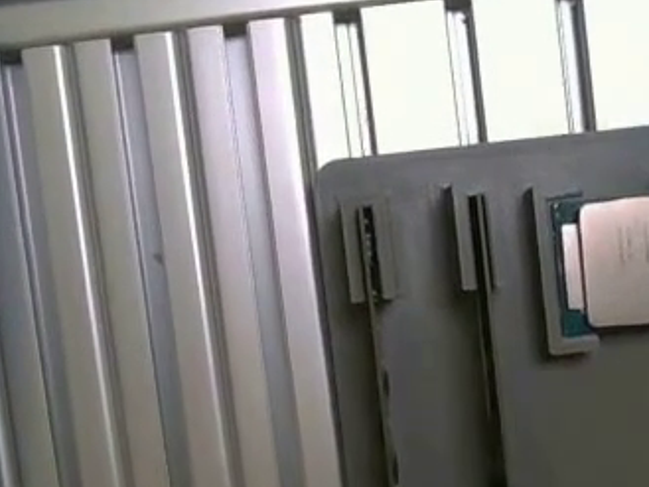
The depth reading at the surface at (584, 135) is 10.7 inches.
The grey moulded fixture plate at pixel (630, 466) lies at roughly 10.4 inches from the camera.
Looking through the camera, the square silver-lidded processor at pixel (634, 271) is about 10.0 inches away.
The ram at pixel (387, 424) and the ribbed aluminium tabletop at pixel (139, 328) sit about 3.8 inches from each other.
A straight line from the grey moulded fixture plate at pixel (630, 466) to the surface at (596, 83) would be 5.4 inches long.
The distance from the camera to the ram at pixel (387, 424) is 10.5 inches.
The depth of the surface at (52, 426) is 11.1 inches.
